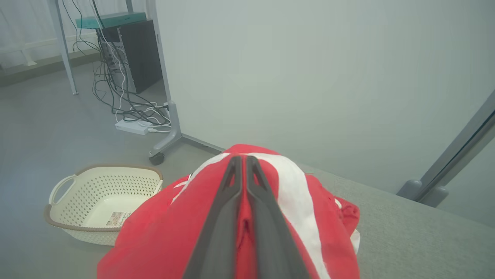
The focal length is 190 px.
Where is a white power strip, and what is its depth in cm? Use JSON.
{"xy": [131, 127], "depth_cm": 101.2}
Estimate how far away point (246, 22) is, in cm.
51.6
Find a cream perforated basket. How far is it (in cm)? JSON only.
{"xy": [110, 188], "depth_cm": 65.4}
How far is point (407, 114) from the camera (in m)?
0.47
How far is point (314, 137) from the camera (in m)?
0.62
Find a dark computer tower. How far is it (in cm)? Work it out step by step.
Pixel: (133, 38)
Opposite edges: (124, 25), (137, 93)
Span in the image = √((137 − 124)² + (93 − 25)²) = 69 px
Physical span ≈ 41.0 cm
Distance from the camera = focal length × physical span ÷ span in the image = 190 × 41.0 ÷ 69 = 112.9 cm
